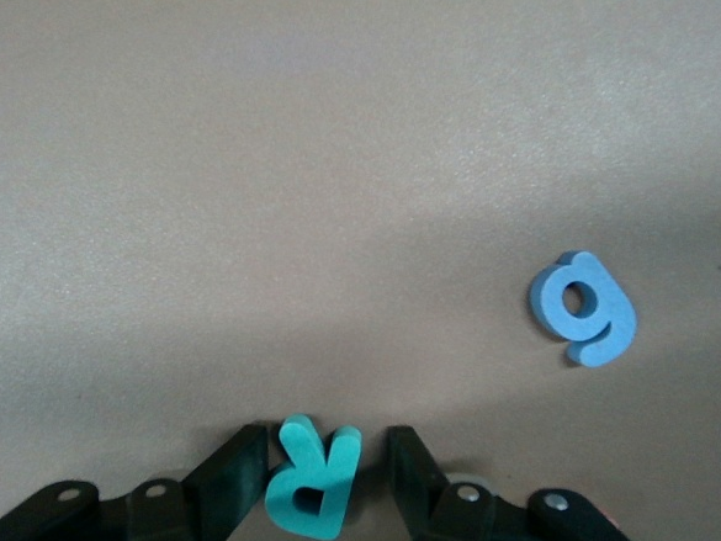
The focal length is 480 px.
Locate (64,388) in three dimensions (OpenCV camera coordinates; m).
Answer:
(-0.094, 0.038, 0.149)

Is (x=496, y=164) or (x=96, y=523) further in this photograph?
(x=496, y=164)

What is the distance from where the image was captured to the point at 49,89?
147 millimetres

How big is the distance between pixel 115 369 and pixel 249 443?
1.96 inches

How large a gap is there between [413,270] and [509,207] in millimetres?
36

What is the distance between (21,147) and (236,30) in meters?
0.076

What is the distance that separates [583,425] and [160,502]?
125 mm

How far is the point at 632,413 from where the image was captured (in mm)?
151

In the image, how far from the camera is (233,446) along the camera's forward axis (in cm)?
13.7

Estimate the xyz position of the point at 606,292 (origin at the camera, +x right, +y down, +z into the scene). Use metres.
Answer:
(0.074, 0.007, 0.143)

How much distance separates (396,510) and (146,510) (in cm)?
7.9

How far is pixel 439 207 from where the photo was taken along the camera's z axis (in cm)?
15.0

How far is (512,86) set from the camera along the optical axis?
149 millimetres

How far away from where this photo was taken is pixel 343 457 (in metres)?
0.144

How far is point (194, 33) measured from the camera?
148 mm

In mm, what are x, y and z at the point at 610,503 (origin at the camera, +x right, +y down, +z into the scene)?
(81, 75, 152)

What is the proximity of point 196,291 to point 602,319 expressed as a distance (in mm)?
124

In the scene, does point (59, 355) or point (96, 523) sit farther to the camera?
point (59, 355)

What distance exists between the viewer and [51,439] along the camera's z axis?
149 mm

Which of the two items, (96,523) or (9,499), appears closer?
(96,523)

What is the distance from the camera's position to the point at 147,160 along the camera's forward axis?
148 mm
